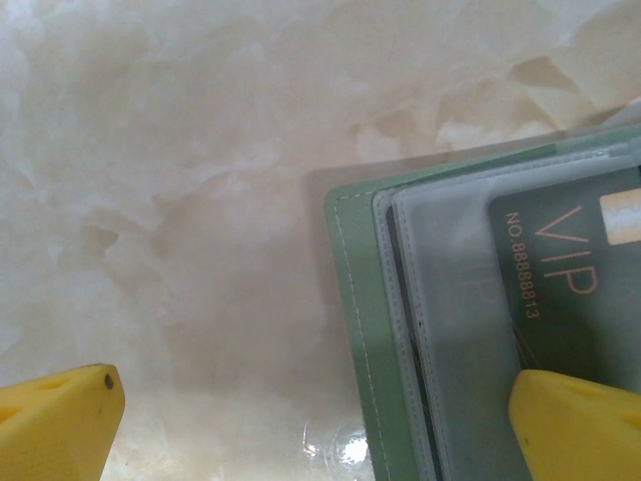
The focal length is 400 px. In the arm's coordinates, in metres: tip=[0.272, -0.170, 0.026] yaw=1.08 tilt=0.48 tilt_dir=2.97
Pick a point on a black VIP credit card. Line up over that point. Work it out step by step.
Black VIP credit card: at (566, 237)
Where the gripper would land: (326, 366)
Error right in the picture: about 0.056 m
Error up in the picture: about 0.037 m
Picture right, in the arm's axes = (cos(yaw), sin(yaw)) = (cos(1.08), sin(1.08)) = (0.471, 0.882)
Picture up, in the arm's axes = (-sin(yaw), cos(yaw)) = (-0.882, 0.471)
Move = error right * picture right + error up * picture up = 0.056 * (0.471, 0.882) + 0.037 * (-0.882, 0.471) = (-0.006, 0.067) m
Goal = tip + move = (0.272, -0.170) + (-0.006, 0.067) = (0.266, -0.103) m
Length of the move = sqrt((-0.006)^2 + 0.067^2) = 0.067 m
Lined up already (within 0.02 m)? 0.067 >= 0.02, so no
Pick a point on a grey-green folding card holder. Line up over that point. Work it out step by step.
Grey-green folding card holder: at (435, 416)
Where the gripper would land: (326, 366)
Error right in the picture: about 0.028 m
Error up in the picture: about -0.008 m
Picture right, in the arm's axes = (cos(yaw), sin(yaw)) = (cos(1.08), sin(1.08)) = (0.471, 0.882)
Picture up, in the arm's axes = (-sin(yaw), cos(yaw)) = (-0.882, 0.471)
Move = error right * picture right + error up * picture up = 0.028 * (0.471, 0.882) + (-0.008) * (-0.882, 0.471) = (0.020, 0.021) m
Goal = tip + move = (0.272, -0.170) + (0.020, 0.021) = (0.292, -0.149) m
Length of the move = sqrt(0.020^2 + 0.021^2) = 0.029 m
Lined up already (within 0.02 m)? 0.029 >= 0.02, so no
